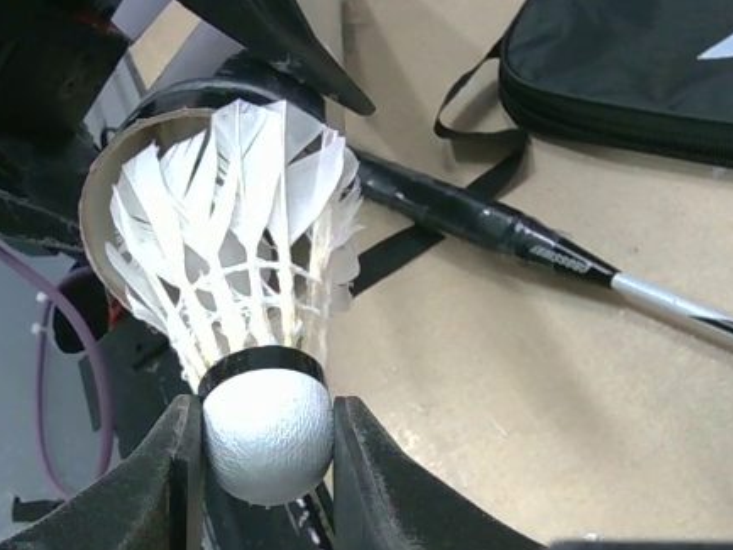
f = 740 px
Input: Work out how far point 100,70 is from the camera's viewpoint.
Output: 24.0 cm
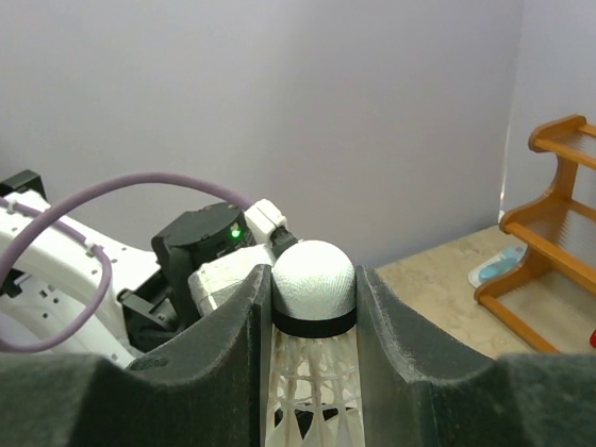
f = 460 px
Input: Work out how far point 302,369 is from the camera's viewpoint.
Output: 14.7 cm
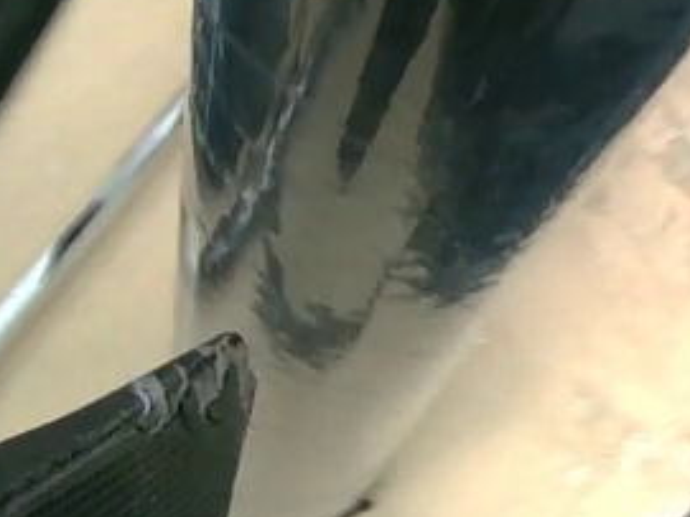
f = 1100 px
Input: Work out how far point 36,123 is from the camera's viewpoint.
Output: 40.4 cm
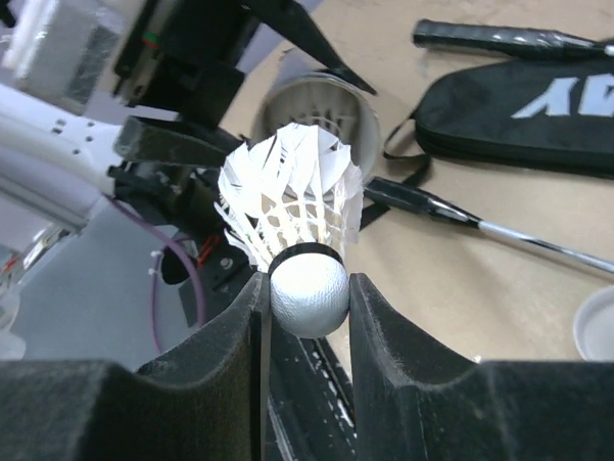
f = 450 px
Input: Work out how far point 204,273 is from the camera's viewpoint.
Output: 54.1 cm
